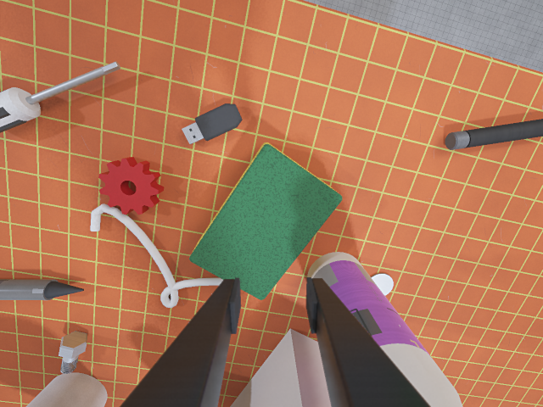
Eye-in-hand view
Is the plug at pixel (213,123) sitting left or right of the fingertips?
Left.
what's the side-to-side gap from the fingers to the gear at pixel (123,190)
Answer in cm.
Left: 11.3 centimetres.
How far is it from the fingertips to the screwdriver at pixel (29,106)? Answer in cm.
20.1 centimetres.
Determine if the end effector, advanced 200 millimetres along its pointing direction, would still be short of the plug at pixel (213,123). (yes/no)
No.
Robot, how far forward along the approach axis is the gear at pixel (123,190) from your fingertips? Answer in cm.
9.7 centimetres.
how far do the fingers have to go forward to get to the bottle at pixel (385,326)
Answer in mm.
26 millimetres.
